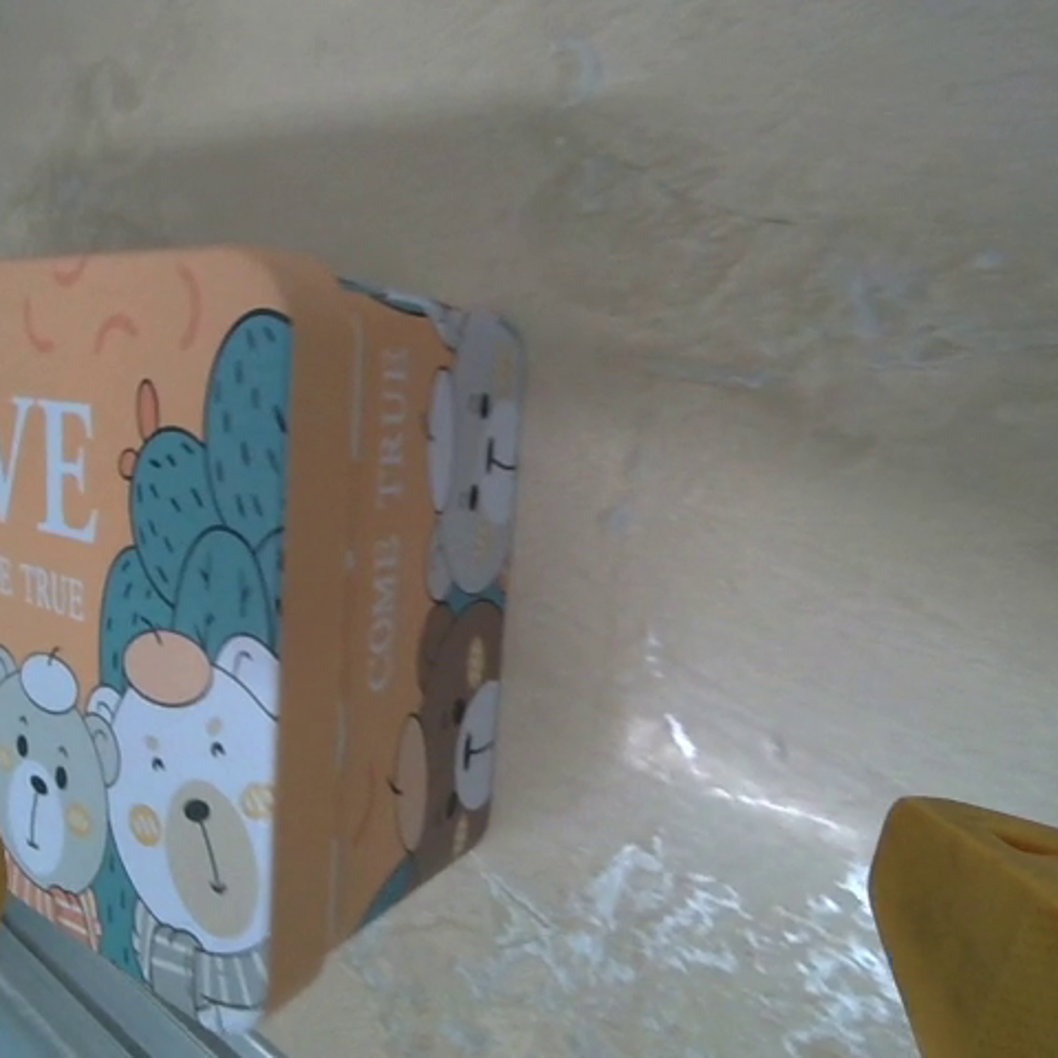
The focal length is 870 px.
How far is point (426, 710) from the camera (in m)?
0.168
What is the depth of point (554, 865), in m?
0.188
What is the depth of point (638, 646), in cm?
17.3
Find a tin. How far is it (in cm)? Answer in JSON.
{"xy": [60, 618], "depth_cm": 16.0}
